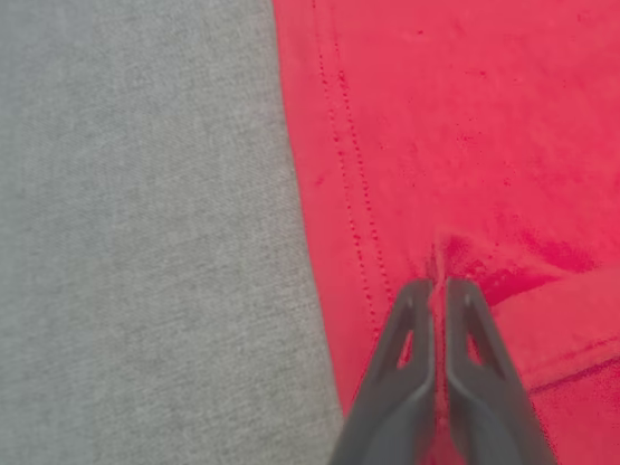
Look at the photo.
Query: Of the spot at (617, 375) and the spot at (385, 246), which lies nearer to the camera?
Result: the spot at (617, 375)
Query: Pick the nearer of the spot at (263, 354) and the spot at (251, 126).
Result: the spot at (263, 354)
Query: Between the spot at (238, 418) and the spot at (613, 443), which is at greater depth?
Result: the spot at (238, 418)
Query: Camera-to-spot at (255, 446) range?
Result: 5.5 in
